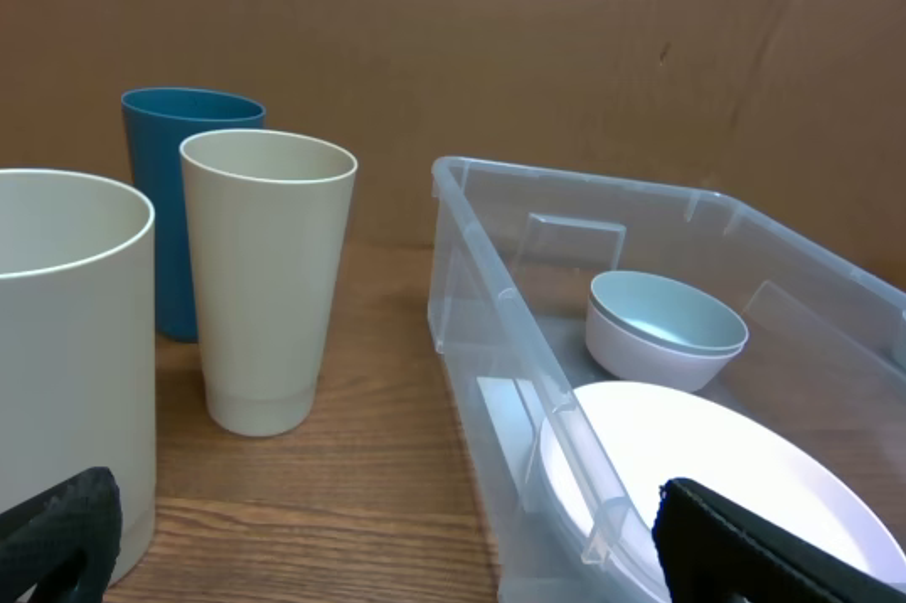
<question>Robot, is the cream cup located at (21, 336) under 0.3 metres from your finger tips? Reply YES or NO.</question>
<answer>YES</answer>
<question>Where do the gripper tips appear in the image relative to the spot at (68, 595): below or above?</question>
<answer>above</answer>
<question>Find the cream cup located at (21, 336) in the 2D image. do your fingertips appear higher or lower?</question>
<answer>lower</answer>
